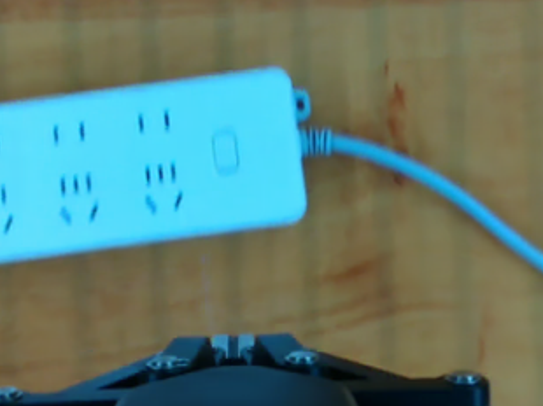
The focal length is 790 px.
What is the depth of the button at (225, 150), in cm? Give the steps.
Actual size ≈ 2.2 cm
Edges: (225, 128), (225, 174)
Size in the image = 174 − 128 = 46 px
Depth = focal length × actual size / size in the image = 790 × 2.2 / 46 = 37.8 cm
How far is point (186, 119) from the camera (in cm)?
38.7
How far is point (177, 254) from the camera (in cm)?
41.5
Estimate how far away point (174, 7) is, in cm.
41.4
